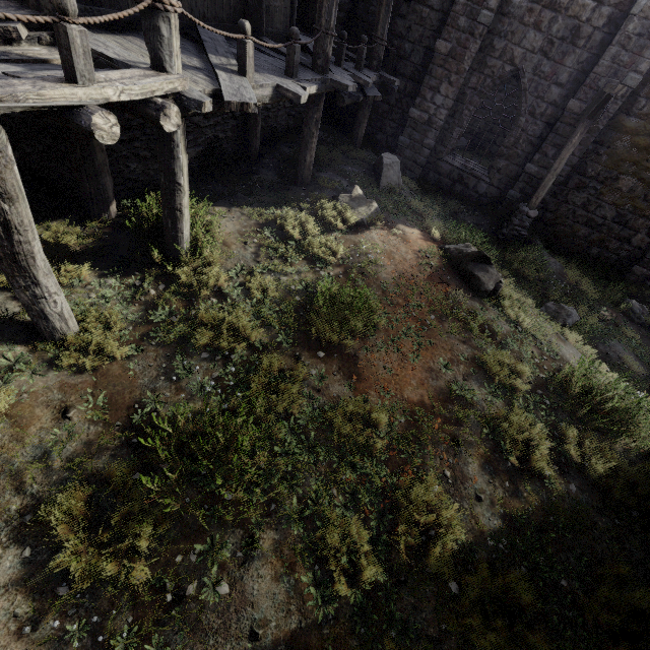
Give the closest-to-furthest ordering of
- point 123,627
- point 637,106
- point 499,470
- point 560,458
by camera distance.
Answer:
point 123,627 → point 499,470 → point 560,458 → point 637,106

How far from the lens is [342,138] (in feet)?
39.9

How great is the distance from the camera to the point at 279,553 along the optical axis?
12.2ft

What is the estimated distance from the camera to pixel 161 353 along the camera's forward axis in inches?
196

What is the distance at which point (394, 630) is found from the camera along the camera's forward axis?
349 centimetres

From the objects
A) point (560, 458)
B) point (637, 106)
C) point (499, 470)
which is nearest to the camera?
point (499, 470)

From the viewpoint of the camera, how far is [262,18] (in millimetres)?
7648

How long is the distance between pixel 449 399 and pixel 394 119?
11.9 m

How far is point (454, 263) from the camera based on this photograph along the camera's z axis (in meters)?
8.20

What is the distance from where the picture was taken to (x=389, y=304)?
22.3ft

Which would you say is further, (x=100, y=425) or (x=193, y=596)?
(x=100, y=425)

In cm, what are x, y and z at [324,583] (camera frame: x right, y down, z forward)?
(-1, 288, 362)

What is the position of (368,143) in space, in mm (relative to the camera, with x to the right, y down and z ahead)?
(1727, -7252, 13000)

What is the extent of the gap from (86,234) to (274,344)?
13.6 ft

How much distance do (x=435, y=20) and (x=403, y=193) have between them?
579 cm

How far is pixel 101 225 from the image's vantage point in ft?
21.4

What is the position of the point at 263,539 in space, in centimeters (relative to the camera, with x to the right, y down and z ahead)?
(-71, 248, 375)

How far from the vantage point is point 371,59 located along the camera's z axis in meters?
10.4

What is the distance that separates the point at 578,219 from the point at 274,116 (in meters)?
11.7

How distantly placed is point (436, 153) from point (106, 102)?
12.3 meters

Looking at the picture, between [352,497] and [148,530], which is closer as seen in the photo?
[148,530]

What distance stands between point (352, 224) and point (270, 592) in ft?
24.6

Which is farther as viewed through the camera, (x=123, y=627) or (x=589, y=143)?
(x=589, y=143)
